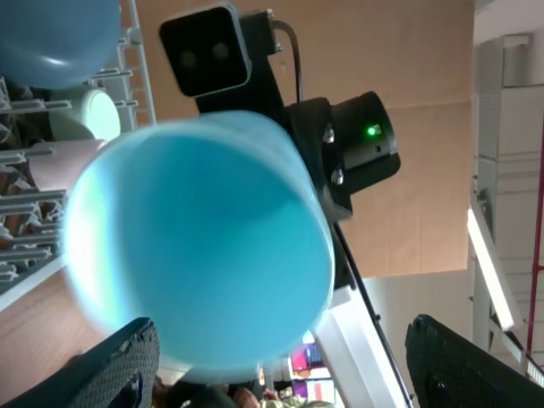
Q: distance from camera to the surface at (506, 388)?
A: 6.0cm
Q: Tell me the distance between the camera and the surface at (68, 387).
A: 6.3cm
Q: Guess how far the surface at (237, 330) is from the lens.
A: 12.7cm
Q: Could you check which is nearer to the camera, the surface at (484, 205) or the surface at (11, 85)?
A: The surface at (11, 85)
